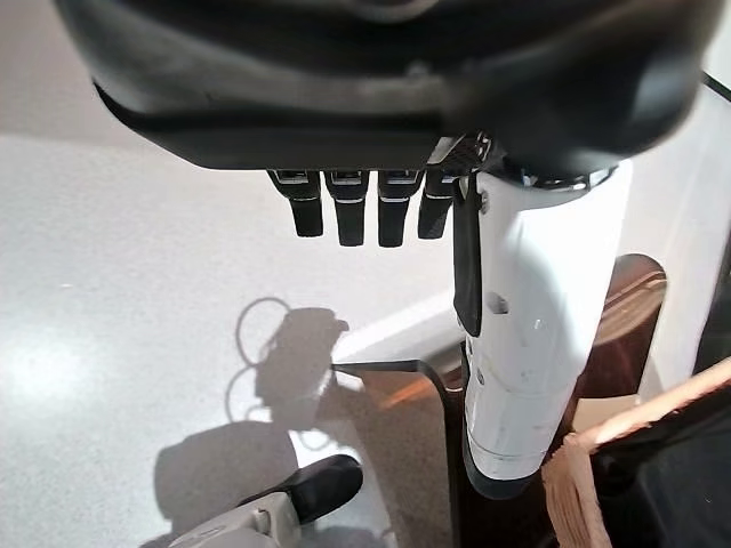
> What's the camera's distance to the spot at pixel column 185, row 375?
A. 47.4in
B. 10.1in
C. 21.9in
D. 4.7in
C.
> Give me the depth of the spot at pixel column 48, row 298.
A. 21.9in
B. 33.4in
A.
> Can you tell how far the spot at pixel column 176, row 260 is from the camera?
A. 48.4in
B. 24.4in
B.
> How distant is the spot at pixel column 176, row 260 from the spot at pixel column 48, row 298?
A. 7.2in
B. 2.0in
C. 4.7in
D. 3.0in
A.
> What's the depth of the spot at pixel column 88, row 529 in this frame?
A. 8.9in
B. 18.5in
B.
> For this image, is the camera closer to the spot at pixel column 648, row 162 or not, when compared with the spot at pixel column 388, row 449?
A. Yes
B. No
B.
